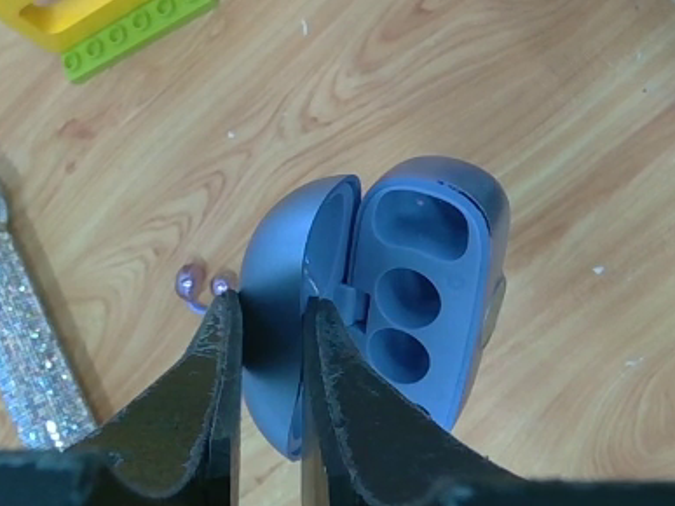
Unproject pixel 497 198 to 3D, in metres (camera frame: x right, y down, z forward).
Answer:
(0.031, -0.011, 0.149)

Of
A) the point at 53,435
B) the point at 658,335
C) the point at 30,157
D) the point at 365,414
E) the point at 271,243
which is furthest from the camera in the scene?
the point at 30,157

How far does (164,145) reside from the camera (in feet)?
1.287

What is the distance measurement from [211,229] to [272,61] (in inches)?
3.54

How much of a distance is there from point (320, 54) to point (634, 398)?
20.6 cm

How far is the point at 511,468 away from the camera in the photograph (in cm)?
33.8

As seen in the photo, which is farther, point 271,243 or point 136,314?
point 136,314

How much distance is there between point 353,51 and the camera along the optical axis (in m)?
0.355

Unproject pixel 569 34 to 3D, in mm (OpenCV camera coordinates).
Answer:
(97, -92, 322)

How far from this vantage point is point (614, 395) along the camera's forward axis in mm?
322

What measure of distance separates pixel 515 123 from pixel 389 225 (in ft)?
0.664

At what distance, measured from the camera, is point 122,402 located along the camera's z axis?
408 mm

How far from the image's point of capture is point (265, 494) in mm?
380

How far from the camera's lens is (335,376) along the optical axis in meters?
0.103

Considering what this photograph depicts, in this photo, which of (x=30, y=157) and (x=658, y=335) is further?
(x=30, y=157)

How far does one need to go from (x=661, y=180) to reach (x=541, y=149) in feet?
0.160

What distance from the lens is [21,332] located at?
0.391m

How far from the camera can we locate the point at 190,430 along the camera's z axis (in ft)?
0.273

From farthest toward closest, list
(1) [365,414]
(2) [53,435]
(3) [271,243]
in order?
(2) [53,435] > (3) [271,243] > (1) [365,414]

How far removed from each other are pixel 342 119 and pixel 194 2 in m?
0.099

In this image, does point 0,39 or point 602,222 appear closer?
point 602,222

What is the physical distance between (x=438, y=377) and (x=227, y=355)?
5.8cm

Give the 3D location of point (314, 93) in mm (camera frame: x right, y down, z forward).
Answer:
(-11, -77, 362)
